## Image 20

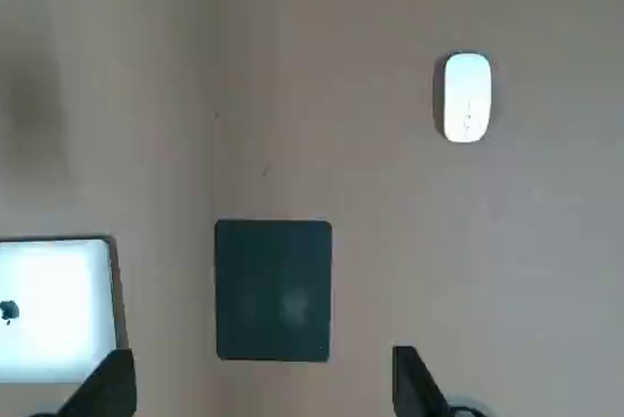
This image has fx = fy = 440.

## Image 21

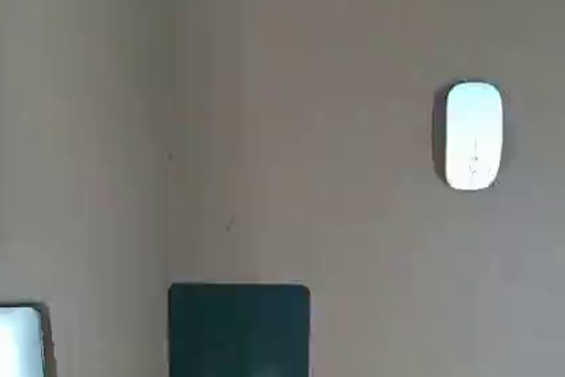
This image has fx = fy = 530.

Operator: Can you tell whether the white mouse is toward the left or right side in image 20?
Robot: right
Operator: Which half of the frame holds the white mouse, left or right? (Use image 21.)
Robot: right
